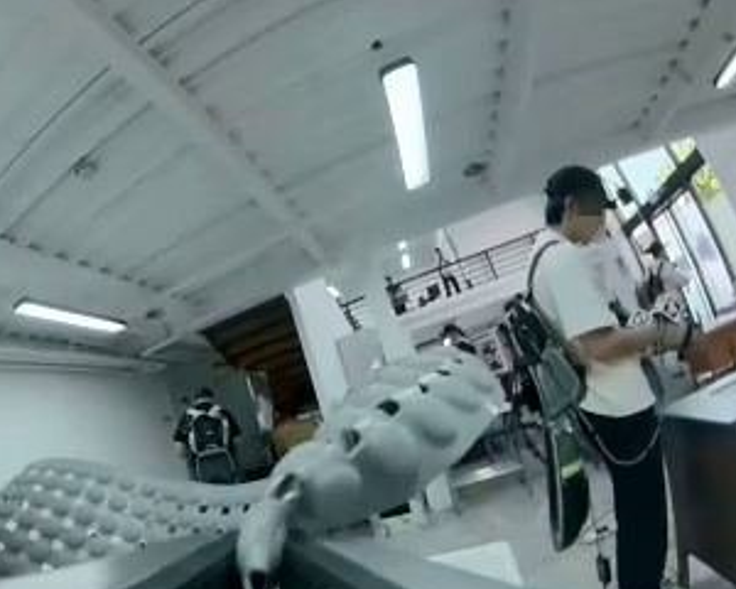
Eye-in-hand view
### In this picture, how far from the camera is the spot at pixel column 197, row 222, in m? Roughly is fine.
4.25 metres

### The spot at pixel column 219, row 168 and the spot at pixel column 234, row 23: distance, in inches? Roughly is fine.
72 inches

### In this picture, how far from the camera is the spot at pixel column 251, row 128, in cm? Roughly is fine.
377 centimetres

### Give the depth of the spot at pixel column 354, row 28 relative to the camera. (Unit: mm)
3147 millimetres

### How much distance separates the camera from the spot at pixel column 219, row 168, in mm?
4009 millimetres

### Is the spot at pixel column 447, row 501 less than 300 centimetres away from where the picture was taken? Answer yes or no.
No

